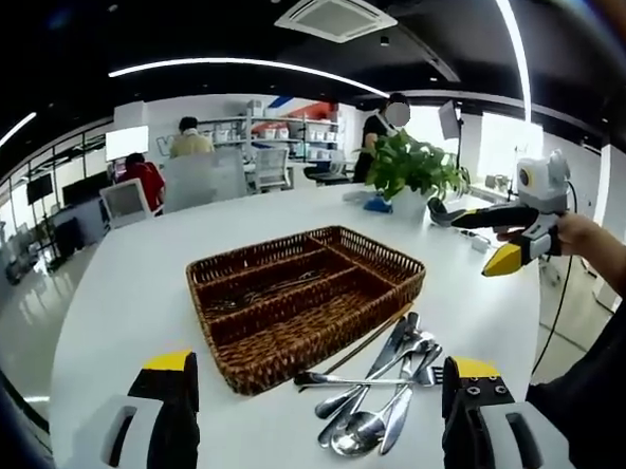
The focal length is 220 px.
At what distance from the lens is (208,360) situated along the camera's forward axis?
0.743 feet

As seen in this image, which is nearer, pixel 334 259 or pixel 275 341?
pixel 275 341

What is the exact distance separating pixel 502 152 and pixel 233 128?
5.409m

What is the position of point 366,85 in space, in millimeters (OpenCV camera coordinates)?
(1080, -3197, 3868)

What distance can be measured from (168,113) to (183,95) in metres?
0.461

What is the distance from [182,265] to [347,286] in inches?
14.37

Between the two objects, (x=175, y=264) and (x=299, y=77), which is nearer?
(x=175, y=264)

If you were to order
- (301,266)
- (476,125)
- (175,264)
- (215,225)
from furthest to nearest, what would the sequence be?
(476,125) > (215,225) > (175,264) > (301,266)

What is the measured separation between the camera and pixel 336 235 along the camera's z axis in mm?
526

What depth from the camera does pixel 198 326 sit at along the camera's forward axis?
0.921ft

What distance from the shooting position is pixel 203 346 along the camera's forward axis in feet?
0.808

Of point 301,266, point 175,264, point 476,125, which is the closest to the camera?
point 301,266

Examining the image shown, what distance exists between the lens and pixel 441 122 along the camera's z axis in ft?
5.762

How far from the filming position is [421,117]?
13.143 ft

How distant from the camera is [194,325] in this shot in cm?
28.1

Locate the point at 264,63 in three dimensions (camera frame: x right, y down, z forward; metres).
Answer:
(-0.868, -2.988, 2.989)

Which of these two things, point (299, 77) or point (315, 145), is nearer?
point (299, 77)

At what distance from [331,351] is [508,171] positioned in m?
4.757

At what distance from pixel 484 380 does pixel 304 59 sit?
4308 millimetres

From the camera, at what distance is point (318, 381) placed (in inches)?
8.15

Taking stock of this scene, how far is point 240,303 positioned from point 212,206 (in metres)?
0.708

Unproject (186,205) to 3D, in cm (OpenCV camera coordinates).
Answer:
(-65.0, -15.7, 101.2)

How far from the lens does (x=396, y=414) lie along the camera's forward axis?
0.163m
